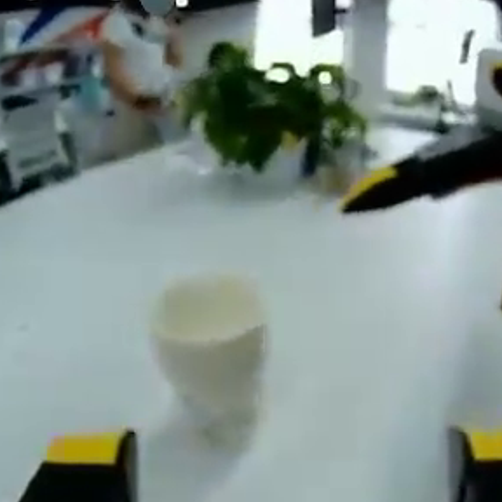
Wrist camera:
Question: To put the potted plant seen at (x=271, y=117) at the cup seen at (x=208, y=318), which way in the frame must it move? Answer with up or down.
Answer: down

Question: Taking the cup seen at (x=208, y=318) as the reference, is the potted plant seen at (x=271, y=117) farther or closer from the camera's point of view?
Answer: farther

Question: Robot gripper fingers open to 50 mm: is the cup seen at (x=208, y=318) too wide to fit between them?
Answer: yes

